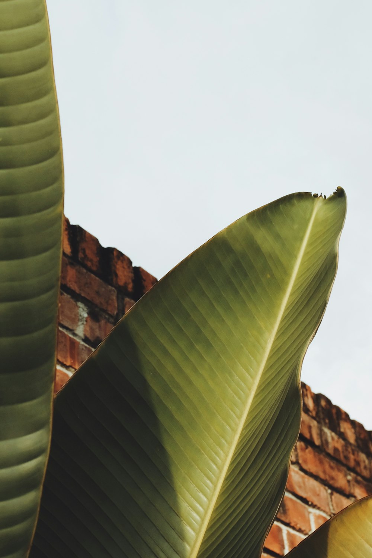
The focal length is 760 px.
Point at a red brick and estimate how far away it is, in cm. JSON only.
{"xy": [89, 286], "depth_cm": 205.0}
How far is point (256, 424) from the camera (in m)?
1.469
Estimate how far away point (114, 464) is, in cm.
138.9
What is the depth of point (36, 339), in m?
1.201
